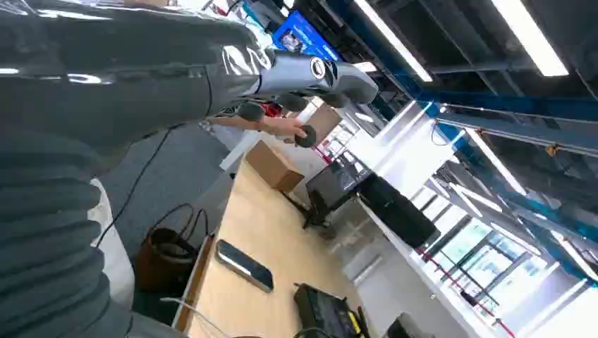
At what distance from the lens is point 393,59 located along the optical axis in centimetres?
459.3

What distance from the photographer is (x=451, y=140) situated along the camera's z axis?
454.0 cm

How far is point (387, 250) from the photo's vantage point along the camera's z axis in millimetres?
1075

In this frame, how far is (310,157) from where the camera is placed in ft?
5.171
